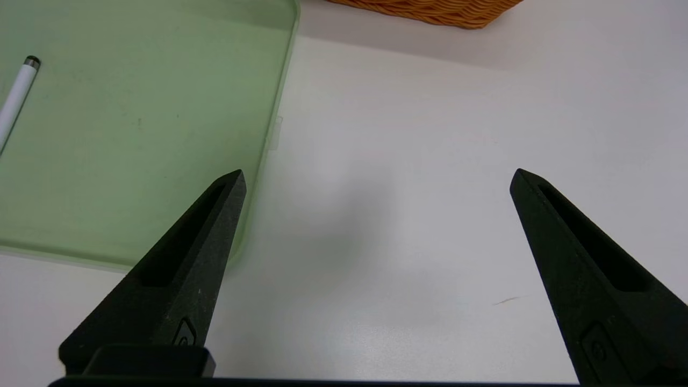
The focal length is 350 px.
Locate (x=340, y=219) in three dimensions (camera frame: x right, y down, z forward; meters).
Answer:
(-0.005, 0.018, 0.270)

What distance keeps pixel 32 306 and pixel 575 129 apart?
44.7cm

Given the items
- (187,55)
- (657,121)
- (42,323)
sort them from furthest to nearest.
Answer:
(657,121)
(187,55)
(42,323)

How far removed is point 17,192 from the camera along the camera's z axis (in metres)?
0.256

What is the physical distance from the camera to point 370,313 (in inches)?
9.89

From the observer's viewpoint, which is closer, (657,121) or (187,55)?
(187,55)

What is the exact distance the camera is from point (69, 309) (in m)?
0.236

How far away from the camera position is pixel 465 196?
0.284 metres

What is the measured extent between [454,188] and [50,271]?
0.305m

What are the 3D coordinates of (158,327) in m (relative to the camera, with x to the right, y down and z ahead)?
(-0.034, 0.024, 0.062)

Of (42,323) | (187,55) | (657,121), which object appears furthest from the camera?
(657,121)

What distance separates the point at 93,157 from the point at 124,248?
0.260ft

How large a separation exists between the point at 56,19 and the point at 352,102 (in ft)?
0.880

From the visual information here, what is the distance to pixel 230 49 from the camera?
0.307m

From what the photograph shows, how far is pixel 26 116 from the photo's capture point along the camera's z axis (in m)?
0.274

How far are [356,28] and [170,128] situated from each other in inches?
7.45

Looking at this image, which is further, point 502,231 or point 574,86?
point 574,86

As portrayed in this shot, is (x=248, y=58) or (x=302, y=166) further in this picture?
(x=248, y=58)

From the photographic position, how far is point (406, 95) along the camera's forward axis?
30.8 centimetres

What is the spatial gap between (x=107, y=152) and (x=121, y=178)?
2.6cm

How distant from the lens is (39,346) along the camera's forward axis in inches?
9.00

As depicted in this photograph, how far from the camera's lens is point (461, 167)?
0.291 metres

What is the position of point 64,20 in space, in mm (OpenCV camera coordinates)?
(-246, -153, 302)
